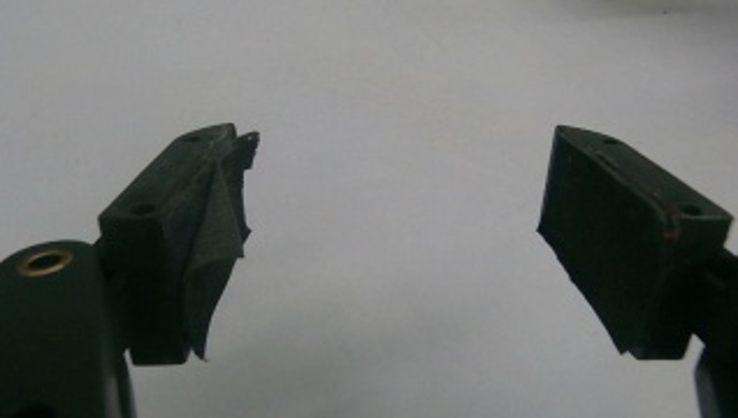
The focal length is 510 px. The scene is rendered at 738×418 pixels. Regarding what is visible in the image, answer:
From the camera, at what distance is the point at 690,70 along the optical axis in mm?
301

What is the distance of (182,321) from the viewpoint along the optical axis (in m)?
0.083

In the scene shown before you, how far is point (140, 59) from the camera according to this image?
22.6 cm

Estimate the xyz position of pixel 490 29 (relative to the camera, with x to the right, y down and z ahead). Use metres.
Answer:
(0.073, -0.108, 0.298)

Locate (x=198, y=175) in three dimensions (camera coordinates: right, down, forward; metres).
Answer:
(-0.030, -0.006, 0.087)

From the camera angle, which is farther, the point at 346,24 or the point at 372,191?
the point at 346,24

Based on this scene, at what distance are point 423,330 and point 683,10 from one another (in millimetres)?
353

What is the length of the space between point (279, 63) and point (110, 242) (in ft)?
0.593

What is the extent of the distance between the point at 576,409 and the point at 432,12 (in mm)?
235

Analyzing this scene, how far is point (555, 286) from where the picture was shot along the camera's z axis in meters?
0.175

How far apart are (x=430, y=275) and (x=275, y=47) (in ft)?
0.479

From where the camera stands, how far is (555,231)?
0.349 ft

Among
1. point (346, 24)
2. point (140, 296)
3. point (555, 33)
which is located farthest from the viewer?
point (555, 33)

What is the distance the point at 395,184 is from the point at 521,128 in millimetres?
77

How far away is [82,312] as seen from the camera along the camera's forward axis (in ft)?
0.211

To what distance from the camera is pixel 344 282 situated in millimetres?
163

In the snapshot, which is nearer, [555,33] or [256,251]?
[256,251]

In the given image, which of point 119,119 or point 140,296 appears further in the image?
point 119,119

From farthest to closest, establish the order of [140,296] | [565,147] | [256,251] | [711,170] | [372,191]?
[711,170]
[372,191]
[256,251]
[565,147]
[140,296]

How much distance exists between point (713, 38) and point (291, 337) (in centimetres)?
35.8

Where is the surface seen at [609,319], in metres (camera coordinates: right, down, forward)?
(0.043, 0.020, 0.091)

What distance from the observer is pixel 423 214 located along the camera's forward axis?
0.617 feet

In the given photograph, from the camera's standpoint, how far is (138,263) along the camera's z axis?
77 millimetres
